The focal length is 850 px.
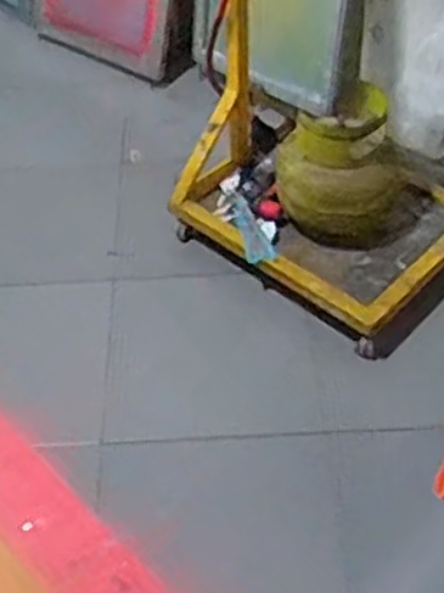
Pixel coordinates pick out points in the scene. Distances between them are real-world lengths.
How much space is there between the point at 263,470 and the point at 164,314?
0.458m

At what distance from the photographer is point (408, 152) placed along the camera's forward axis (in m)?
2.045

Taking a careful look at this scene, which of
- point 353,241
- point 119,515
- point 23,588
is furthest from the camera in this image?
point 353,241

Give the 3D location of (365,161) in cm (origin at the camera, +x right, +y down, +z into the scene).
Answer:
(28.4, -26.8, 167.8)

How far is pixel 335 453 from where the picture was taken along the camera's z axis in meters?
1.527

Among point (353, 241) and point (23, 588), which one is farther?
point (353, 241)

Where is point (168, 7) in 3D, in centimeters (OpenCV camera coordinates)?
(-14.5, -78.4, 224.1)

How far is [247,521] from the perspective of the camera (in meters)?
1.511

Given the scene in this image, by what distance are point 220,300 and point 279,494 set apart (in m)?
0.484

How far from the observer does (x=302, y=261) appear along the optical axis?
5.754 feet

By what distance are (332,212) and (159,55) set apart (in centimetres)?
90.0

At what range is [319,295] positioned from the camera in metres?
1.669

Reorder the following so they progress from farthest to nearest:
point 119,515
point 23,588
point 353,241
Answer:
1. point 353,241
2. point 119,515
3. point 23,588

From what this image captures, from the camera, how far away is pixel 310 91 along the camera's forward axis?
2.104 m

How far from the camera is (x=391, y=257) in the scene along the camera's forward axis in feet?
5.537

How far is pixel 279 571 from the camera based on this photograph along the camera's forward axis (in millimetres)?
1496

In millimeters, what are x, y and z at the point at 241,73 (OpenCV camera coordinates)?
(41, -462, 1729)

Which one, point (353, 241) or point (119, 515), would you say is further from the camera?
point (353, 241)

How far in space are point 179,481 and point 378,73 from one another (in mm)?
1047

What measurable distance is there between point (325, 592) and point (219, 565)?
0.176 m

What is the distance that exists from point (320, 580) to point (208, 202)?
799mm

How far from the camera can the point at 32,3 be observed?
2.506 meters
